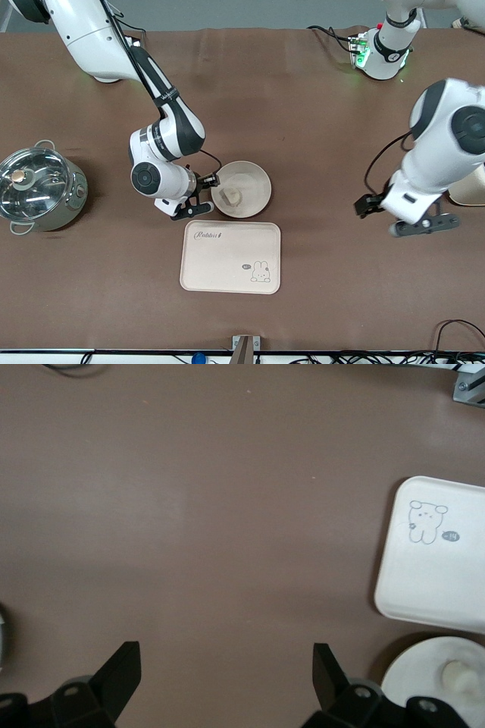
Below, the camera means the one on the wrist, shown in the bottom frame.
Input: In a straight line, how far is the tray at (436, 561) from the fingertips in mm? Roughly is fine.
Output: Roughly 427 mm.
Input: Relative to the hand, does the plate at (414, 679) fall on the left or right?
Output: My answer: right.
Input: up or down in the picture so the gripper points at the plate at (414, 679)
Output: That's a move down.
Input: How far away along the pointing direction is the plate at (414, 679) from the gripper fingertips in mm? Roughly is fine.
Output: Still 291 mm.
